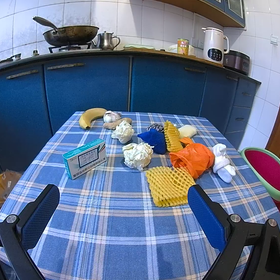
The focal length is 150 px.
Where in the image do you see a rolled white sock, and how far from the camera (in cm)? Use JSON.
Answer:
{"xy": [223, 163], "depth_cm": 28.5}

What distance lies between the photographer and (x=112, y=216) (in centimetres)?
20.5

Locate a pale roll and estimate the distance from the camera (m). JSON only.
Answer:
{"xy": [188, 130], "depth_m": 0.437}

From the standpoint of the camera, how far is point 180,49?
80.3cm

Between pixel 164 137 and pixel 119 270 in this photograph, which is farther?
pixel 164 137

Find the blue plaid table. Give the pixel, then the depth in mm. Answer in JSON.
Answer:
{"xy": [104, 220], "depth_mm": 198}

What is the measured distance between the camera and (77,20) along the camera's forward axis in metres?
0.763

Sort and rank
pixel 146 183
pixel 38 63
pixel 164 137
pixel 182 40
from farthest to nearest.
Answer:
pixel 182 40 → pixel 38 63 → pixel 164 137 → pixel 146 183

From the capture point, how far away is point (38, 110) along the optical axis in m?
0.549

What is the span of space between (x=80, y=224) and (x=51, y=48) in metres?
0.879

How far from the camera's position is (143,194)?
9.92 inches

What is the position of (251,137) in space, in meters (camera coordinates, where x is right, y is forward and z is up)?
(1.127, 1.235, 0.024)

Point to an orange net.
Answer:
(193, 158)

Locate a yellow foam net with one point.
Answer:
(168, 189)

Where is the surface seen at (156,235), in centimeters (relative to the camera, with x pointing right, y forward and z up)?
(2.5, 18.4, -13.3)

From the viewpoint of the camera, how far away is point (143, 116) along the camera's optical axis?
555 mm

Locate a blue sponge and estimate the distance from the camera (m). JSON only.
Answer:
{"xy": [153, 141], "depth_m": 0.347}

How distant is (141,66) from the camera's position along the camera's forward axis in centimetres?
63.7

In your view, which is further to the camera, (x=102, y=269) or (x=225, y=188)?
(x=225, y=188)

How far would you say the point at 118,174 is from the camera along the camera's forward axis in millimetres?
289

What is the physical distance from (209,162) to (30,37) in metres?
1.252

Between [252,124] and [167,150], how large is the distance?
1346 mm

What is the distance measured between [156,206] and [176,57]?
27.46 inches
